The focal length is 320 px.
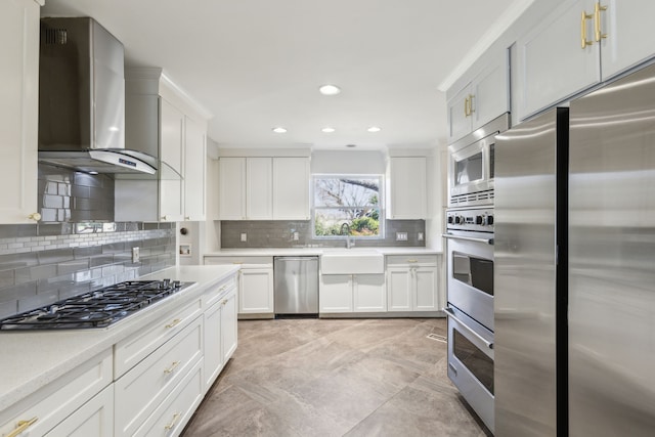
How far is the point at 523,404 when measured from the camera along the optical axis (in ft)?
4.42

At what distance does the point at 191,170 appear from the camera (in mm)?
2760

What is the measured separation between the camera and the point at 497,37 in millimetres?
1740

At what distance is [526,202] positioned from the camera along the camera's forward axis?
130 cm

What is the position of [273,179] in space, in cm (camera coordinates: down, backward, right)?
(-55, -455, -76)

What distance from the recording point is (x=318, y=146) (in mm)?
4645

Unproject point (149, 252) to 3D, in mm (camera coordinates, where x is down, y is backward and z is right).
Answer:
(275, -2629, -1444)

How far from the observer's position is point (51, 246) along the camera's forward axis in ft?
5.46

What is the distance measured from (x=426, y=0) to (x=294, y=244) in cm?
376

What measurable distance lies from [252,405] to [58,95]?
2.20m

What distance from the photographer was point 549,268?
118 centimetres

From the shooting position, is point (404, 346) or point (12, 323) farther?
point (404, 346)

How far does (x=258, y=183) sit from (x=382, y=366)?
2852 millimetres

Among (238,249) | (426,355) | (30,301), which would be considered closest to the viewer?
(30,301)

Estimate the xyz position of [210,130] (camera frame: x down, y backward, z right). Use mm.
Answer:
(-1017, -3736, -1354)

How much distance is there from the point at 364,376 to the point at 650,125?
8.27ft

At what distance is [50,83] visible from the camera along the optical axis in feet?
5.10

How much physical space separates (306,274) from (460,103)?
2811 mm

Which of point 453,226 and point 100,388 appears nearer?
point 100,388

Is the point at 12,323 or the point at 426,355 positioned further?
the point at 426,355

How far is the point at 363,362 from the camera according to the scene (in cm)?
297

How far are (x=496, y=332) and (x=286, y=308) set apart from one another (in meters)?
3.09

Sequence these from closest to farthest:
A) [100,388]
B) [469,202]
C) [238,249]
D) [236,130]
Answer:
1. [100,388]
2. [469,202]
3. [236,130]
4. [238,249]
